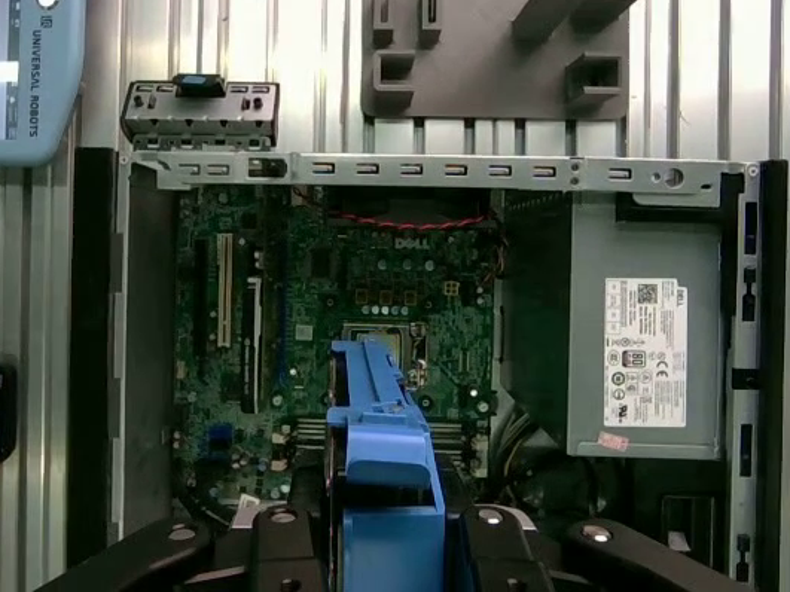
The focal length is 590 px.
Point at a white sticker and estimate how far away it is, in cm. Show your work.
Position in the image: (644, 310)
Endpoints: (645, 278), (645, 426)
Size in the image = 426 − 278 = 148 px
Real size ≈ 7.7 cm
Depth = focal length × real size / size in the image = 590 × 7.7 / 148 = 30.7 cm
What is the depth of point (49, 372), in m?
0.478
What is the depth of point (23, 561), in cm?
48.0
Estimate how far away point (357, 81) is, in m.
0.468
